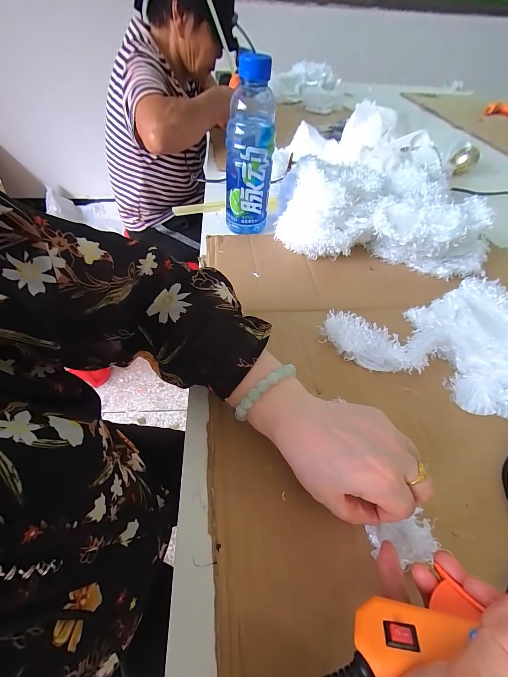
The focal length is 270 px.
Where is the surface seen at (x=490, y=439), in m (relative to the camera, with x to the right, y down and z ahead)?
(0.240, 0.107, 0.283)

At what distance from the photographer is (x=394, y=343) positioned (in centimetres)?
32.1

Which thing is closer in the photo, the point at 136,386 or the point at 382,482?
the point at 382,482

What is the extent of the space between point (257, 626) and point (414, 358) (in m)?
0.28

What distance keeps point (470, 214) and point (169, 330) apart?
47.3cm

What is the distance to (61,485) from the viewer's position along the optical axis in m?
0.17

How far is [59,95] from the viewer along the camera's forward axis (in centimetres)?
90.7

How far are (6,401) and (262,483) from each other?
201 mm

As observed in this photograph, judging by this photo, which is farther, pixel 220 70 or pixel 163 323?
pixel 220 70

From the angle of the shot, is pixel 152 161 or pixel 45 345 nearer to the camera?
pixel 45 345

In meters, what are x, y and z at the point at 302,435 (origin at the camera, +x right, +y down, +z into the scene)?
(0.035, 0.074, 0.196)

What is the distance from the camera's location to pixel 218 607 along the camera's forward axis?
0.17 m

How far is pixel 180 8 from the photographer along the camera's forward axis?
31.53 inches

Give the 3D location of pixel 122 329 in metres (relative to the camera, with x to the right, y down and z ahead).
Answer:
(-0.110, -0.004, 0.224)

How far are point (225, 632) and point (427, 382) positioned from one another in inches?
11.83

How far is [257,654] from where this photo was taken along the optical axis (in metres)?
0.16

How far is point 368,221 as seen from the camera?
44.6 cm

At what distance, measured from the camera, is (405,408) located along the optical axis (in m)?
0.30

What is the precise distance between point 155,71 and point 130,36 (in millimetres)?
172

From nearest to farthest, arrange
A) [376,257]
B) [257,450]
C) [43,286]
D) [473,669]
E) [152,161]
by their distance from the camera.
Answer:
[473,669]
[43,286]
[257,450]
[376,257]
[152,161]

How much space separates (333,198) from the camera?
423mm

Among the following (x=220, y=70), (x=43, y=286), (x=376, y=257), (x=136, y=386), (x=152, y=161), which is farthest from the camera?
(x=220, y=70)

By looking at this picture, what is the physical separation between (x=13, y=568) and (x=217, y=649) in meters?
0.14
